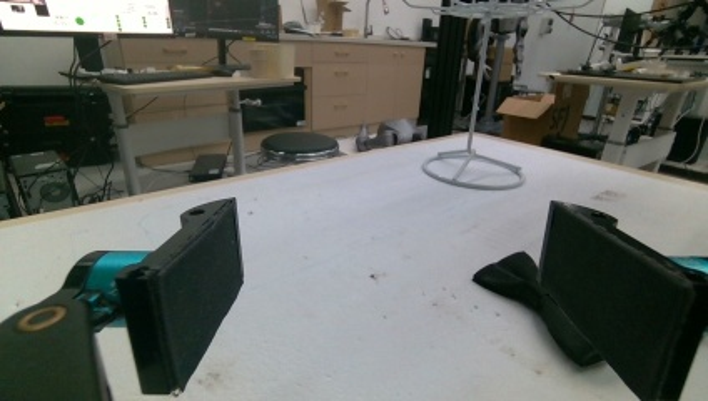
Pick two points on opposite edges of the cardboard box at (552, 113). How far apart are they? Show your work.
Physical size ≈ 53.6 cm
Opposite edges: (502, 122), (583, 108)
Size in the image = √((583 - 502)² + (122 - 108)²) = 82 px
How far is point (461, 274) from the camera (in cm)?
27.5
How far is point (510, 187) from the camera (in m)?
0.450
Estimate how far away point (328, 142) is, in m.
1.466
